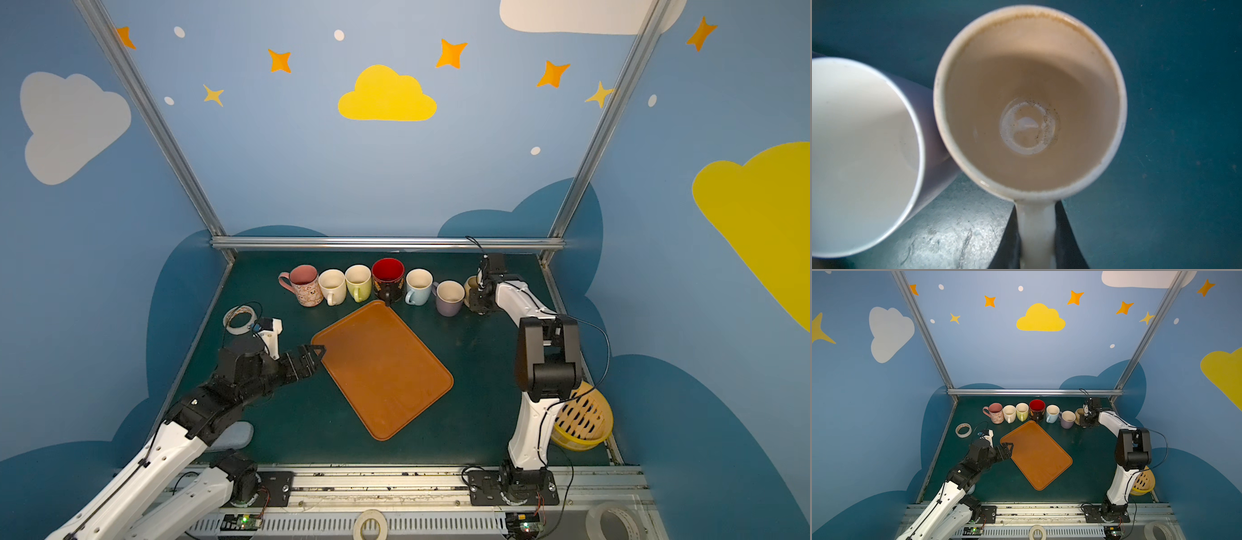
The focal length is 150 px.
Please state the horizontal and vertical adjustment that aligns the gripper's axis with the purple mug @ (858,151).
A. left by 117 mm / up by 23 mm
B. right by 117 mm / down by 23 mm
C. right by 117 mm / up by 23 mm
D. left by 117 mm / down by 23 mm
A. left by 117 mm / up by 23 mm
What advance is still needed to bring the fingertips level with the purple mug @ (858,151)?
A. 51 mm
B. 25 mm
B. 25 mm
